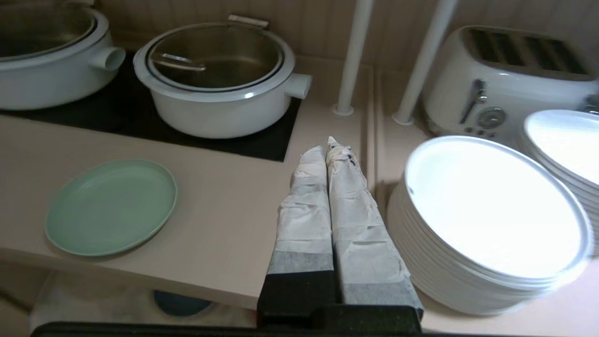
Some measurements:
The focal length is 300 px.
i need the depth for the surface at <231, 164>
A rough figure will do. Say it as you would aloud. twenty-three inches
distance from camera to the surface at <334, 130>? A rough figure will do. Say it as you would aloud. twenty-six inches
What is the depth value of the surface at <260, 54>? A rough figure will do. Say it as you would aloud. twenty-eight inches
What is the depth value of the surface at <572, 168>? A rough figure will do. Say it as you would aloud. seventeen inches
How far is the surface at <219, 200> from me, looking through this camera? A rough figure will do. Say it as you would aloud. twenty inches
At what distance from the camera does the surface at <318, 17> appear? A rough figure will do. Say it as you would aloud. thirty inches
